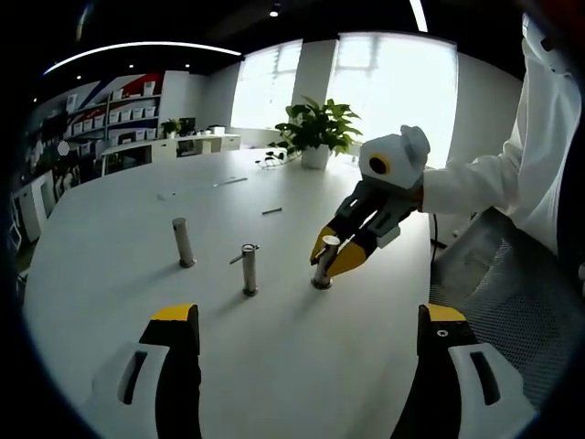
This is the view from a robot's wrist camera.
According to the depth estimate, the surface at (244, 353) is 0.142 m from the camera.
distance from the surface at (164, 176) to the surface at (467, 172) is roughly 0.835 m
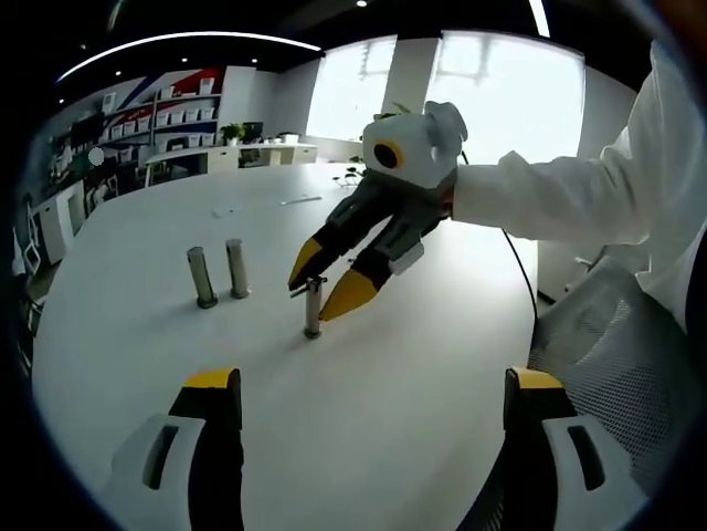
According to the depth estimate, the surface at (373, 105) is 2.747 m from the camera.
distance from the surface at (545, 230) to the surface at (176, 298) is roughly 0.426 m
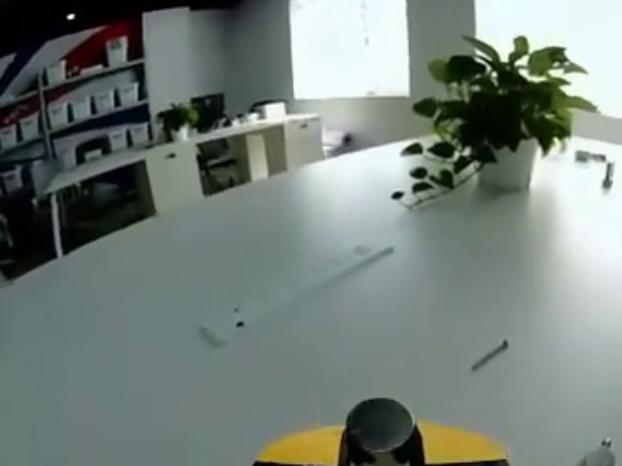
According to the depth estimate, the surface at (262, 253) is 0.598 m from the camera.
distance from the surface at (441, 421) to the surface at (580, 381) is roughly 0.141 m
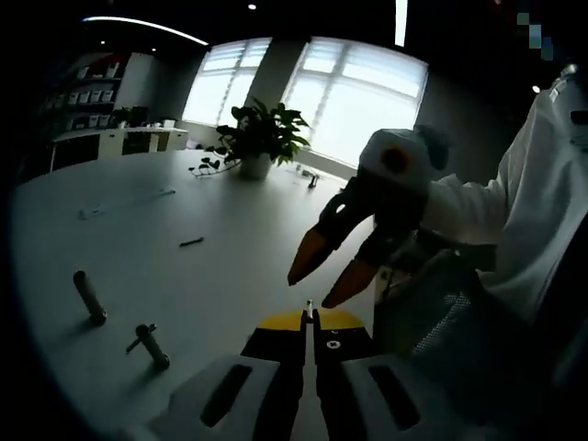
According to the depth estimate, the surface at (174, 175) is 0.572 m from the camera.
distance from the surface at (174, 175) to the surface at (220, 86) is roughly 3.311 m
